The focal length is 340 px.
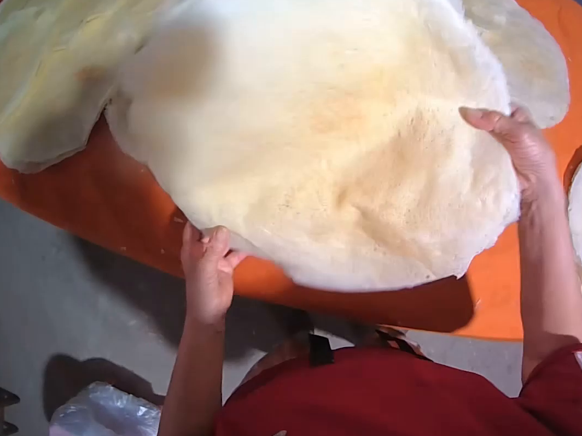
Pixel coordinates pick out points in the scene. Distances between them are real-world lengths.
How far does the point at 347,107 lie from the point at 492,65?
13.8cm

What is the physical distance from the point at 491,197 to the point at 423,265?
0.10 m

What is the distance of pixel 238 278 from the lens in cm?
46.2

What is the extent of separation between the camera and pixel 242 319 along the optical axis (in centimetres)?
114.9

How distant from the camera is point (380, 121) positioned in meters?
0.29

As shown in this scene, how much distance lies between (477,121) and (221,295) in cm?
32.0

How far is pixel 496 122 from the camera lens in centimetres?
24.7

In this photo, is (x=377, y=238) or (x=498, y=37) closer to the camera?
(x=377, y=238)

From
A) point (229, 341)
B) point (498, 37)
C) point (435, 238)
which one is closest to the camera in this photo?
point (435, 238)

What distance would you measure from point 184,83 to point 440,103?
219mm

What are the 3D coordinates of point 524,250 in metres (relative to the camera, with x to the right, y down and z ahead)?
(0.237, 0.040, 0.283)

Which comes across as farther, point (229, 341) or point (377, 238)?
point (229, 341)

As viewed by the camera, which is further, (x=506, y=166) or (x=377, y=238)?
(x=377, y=238)

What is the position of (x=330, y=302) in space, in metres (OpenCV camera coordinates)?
(0.053, 0.116, 0.449)

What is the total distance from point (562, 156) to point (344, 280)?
0.51 meters

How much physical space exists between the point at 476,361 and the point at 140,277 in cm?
128.6

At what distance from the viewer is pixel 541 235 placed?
0.844ft

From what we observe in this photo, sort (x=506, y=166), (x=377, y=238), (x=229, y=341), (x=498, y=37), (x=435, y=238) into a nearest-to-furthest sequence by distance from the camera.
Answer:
1. (x=506, y=166)
2. (x=435, y=238)
3. (x=377, y=238)
4. (x=498, y=37)
5. (x=229, y=341)

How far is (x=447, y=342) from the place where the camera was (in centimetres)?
106.5

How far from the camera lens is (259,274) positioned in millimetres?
458

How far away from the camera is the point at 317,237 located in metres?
0.33

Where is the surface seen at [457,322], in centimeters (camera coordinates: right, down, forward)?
(25.1, 16.5, 45.3)

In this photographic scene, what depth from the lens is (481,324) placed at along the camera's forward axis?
0.45 metres
